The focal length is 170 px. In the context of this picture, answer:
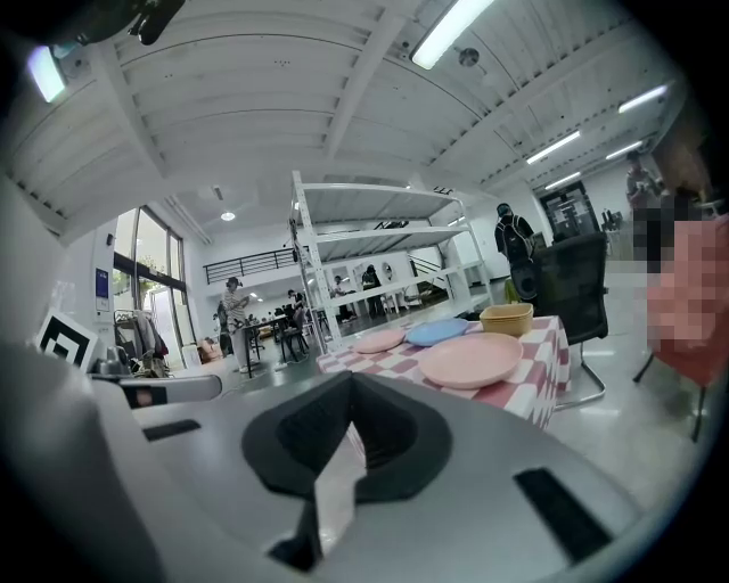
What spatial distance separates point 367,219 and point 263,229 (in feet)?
17.097

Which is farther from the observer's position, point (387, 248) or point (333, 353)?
point (387, 248)

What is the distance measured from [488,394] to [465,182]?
171.04 inches

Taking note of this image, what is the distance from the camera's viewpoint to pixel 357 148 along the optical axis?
6.247 feet

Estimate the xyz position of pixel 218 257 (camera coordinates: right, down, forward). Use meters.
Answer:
(-4.723, -1.143, 4.937)

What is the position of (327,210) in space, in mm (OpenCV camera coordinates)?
(-258, -744, 1480)

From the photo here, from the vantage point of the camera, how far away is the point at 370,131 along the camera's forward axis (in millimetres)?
1654

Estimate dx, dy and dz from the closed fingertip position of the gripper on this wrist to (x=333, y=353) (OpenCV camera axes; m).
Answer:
(-0.107, 0.264, 0.730)

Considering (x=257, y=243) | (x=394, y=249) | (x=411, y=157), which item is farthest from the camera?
(x=257, y=243)

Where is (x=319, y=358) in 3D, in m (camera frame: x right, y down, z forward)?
(-0.179, 0.333, 0.810)

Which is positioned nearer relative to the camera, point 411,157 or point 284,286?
point 411,157

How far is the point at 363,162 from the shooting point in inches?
78.60

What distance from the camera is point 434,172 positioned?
2584 mm

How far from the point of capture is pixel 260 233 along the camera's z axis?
18.091 feet

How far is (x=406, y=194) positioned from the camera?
1505 millimetres

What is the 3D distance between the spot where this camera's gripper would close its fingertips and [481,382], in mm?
296

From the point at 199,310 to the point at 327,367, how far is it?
642.3 centimetres

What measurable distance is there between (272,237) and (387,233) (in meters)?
5.670

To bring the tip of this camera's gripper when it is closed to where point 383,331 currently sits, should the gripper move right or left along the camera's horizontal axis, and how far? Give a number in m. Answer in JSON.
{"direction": "right", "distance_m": 0.149}

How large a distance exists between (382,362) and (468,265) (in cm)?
167.7

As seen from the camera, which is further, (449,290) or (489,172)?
(489,172)

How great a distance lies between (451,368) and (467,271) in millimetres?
5615

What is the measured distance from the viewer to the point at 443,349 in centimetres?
45.4

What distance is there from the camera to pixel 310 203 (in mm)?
1293

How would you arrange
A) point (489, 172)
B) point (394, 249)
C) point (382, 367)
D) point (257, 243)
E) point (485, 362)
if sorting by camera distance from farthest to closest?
point (257, 243) > point (489, 172) > point (394, 249) > point (382, 367) > point (485, 362)

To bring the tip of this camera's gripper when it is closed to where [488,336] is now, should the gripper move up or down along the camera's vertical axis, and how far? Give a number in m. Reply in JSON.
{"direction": "down", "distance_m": 0.073}

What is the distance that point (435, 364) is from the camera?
39.0 cm
